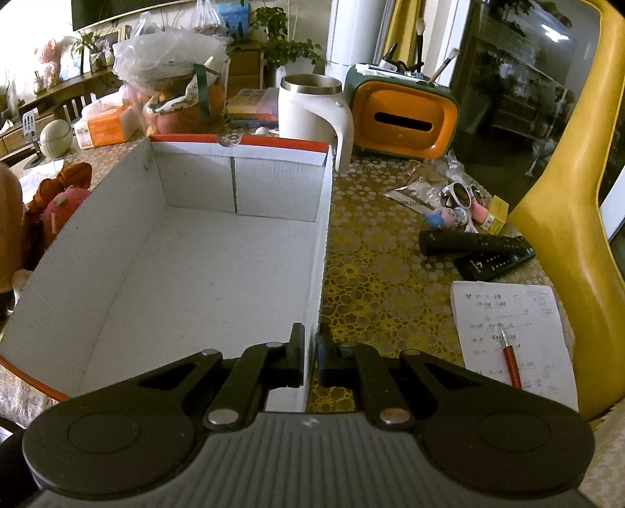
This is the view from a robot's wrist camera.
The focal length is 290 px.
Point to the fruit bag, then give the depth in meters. x=184, y=94, 0.43 m
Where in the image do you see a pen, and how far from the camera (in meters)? x=512, y=367, 0.24 m
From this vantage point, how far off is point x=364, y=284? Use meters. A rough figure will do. 0.31
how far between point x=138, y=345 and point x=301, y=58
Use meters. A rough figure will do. 1.73
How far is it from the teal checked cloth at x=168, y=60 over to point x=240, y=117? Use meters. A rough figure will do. no teal checked cloth visible
